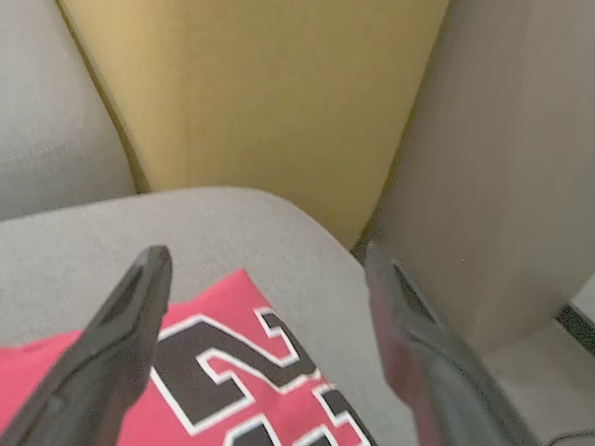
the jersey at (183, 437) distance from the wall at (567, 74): 18.2 in
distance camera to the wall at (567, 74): 18.1 in
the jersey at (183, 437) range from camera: 6.4 in
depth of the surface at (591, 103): 17.8 in
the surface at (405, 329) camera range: 3.4 in
